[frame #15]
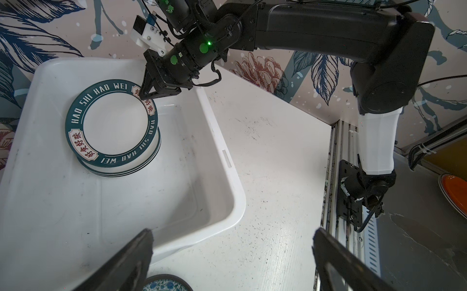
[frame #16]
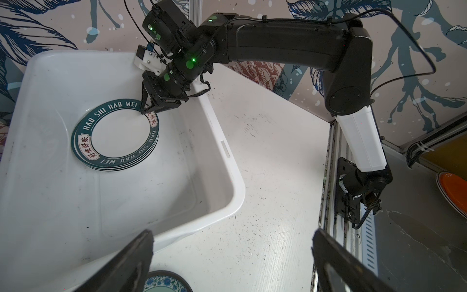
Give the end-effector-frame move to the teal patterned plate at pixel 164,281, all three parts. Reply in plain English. That's 123 mm left, 261 mm down and 103 mm forward.
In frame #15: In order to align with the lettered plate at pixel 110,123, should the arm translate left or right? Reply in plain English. From what I can see, left.
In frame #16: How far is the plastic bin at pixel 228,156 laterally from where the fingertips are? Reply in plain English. Probably 5 mm left.
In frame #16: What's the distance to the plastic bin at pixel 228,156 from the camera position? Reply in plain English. That's 301 mm.
